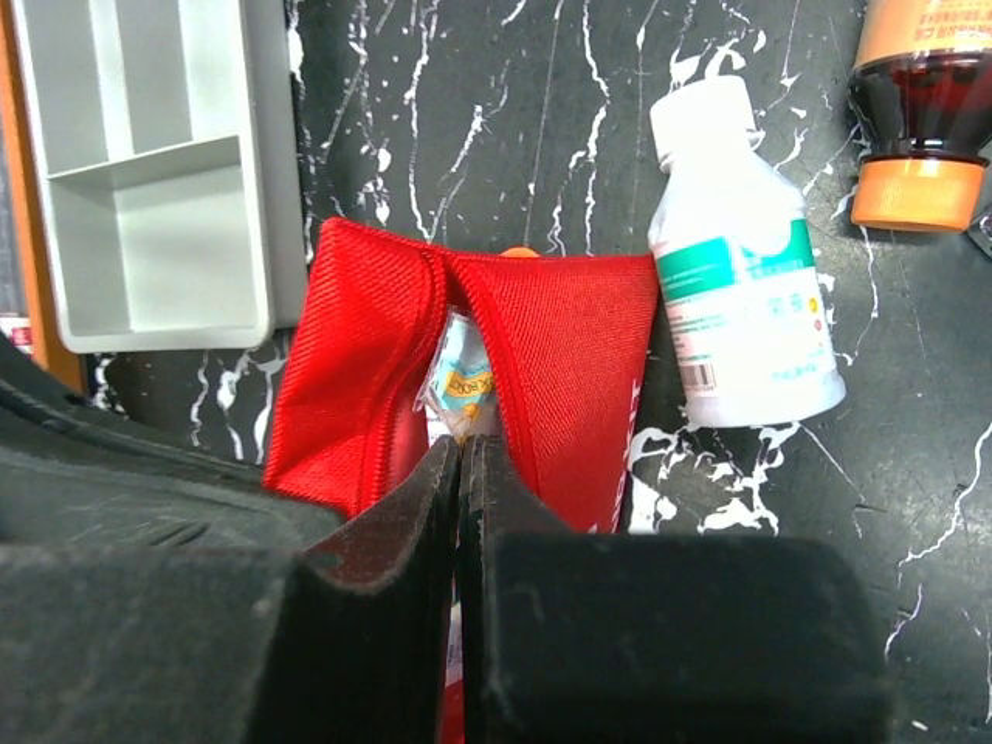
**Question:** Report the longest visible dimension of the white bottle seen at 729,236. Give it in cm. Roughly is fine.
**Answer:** 10 cm

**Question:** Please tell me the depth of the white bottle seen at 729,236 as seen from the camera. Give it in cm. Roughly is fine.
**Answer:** 17 cm

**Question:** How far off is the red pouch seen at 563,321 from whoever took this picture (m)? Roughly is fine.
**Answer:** 0.16 m

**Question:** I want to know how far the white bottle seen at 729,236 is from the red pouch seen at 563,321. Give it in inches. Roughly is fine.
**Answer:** 2 in

